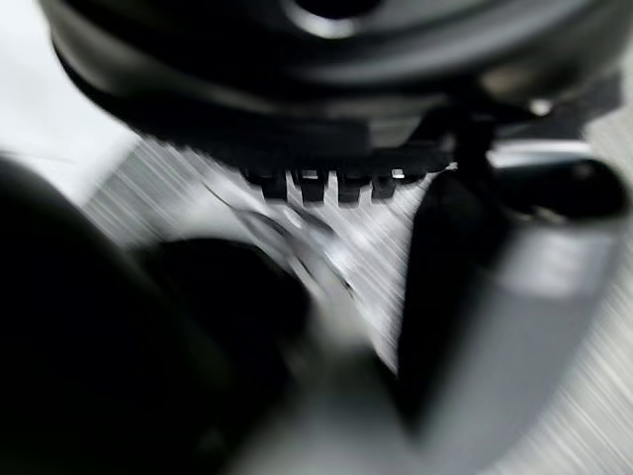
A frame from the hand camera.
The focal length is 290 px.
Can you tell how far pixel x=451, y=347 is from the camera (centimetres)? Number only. 5.3
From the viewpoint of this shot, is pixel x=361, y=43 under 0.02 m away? No
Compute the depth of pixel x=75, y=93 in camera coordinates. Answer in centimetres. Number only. 45.3
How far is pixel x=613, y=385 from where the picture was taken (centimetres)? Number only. 74.0
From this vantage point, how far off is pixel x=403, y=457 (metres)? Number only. 0.063
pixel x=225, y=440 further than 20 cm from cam No
